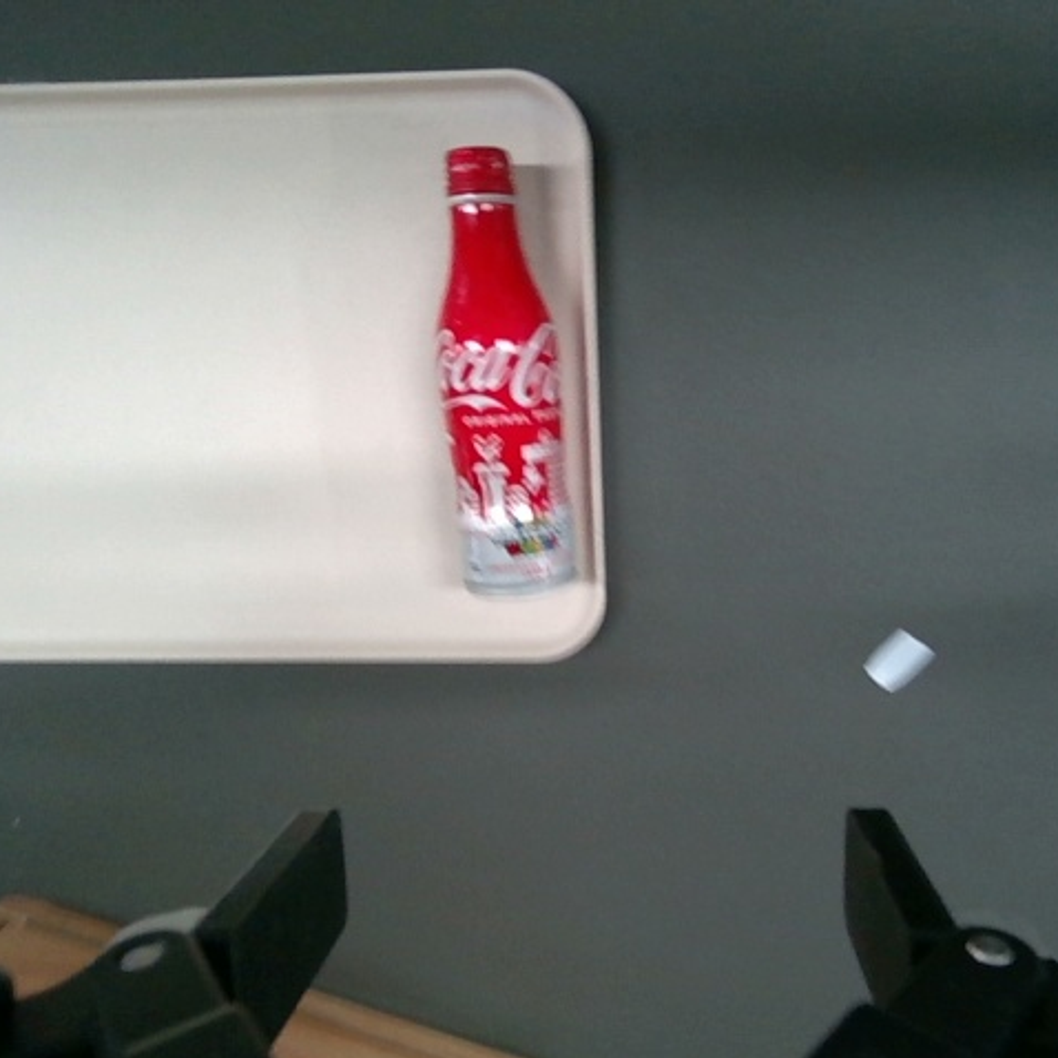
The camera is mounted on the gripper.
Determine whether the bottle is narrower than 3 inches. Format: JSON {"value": true}
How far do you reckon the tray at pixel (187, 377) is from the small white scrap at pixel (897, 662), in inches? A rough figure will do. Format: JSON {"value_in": 15}
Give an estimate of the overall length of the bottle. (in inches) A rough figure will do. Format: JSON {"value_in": 8}
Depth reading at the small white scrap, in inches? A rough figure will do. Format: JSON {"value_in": 17}
